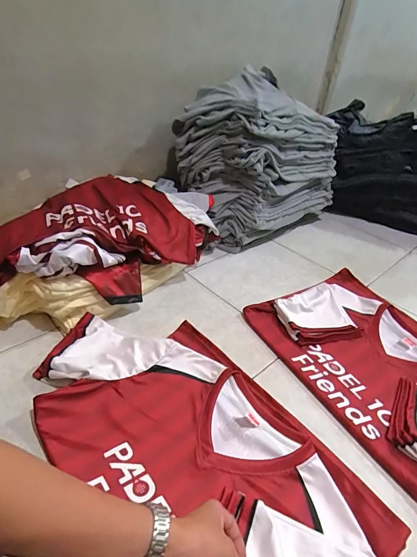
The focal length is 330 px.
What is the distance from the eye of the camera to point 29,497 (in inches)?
11.62

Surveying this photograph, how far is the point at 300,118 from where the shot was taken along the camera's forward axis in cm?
99.1

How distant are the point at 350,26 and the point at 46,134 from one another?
122.8 centimetres

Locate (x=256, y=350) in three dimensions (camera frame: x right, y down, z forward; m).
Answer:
(0.113, 0.171, 0.776)

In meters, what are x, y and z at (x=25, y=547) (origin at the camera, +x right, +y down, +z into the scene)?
(-0.163, 0.239, 0.293)

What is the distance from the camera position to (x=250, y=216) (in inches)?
40.26

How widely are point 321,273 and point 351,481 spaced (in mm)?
622

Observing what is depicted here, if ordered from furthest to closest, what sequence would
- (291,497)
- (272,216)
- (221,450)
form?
(272,216), (221,450), (291,497)

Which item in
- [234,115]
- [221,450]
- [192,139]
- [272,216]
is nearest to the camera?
[221,450]

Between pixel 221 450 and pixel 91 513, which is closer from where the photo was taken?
pixel 91 513

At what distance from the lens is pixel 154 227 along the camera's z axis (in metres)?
0.876

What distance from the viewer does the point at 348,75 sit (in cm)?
144.9

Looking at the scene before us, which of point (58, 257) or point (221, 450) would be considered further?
point (58, 257)

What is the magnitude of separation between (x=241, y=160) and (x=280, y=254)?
0.347m

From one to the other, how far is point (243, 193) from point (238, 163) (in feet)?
0.347

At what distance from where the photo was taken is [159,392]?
657 mm

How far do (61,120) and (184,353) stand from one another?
0.741 meters

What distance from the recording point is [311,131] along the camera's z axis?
1062 millimetres

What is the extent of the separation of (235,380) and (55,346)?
397 mm

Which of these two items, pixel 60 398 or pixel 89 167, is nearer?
pixel 60 398

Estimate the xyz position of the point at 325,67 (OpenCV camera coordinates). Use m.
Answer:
(0.493, -0.888, 1.384)

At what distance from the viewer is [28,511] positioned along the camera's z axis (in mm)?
292

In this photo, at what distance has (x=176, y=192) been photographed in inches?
41.03
